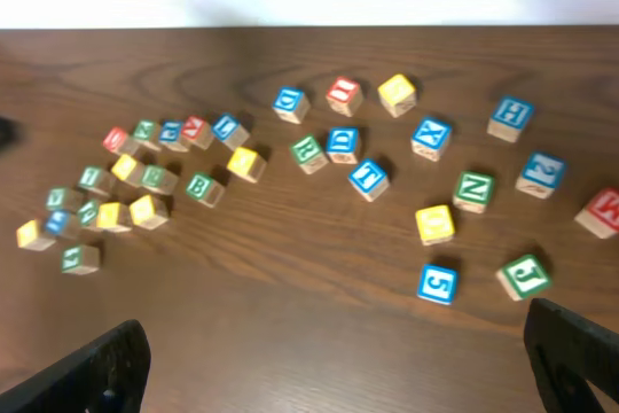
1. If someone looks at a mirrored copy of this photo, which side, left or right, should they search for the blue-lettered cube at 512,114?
left
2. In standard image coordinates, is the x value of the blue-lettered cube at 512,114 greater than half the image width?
yes
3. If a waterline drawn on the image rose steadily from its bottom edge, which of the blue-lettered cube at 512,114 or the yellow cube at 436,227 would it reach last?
the blue-lettered cube
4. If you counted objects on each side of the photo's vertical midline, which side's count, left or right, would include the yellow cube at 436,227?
right
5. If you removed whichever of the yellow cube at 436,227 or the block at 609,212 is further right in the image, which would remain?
the yellow cube
